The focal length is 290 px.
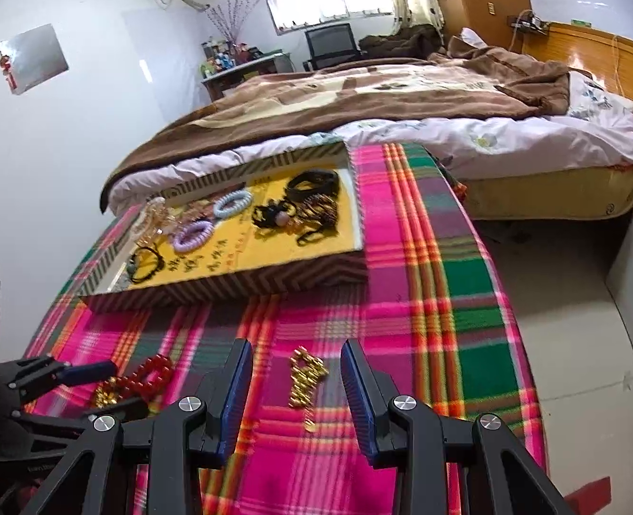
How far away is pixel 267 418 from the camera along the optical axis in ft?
0.520

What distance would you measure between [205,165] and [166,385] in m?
0.664

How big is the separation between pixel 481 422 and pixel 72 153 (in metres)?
1.795

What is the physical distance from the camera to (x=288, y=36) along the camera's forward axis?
219.8 centimetres

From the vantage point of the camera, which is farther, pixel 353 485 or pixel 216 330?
pixel 216 330

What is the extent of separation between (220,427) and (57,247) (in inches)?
62.10

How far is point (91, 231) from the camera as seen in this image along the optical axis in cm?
124.3

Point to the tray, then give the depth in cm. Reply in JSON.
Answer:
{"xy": [225, 283], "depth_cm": 22.6}

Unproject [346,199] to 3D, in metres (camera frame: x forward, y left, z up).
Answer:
(0.315, -0.033, 0.063)

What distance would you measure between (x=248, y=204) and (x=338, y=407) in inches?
10.48

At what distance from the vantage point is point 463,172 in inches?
22.59

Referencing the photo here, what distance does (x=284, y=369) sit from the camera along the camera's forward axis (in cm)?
18.3

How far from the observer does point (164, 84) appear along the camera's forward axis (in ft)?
5.699

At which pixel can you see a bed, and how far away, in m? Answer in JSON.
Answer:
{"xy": [392, 93], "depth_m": 0.854}

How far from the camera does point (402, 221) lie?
0.271 metres

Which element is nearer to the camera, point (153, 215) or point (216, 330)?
point (216, 330)

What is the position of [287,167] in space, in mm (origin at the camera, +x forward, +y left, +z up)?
(396, 39, 126)

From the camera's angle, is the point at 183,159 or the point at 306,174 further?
the point at 183,159

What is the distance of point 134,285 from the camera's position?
29.5 centimetres

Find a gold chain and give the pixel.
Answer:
[306,376]
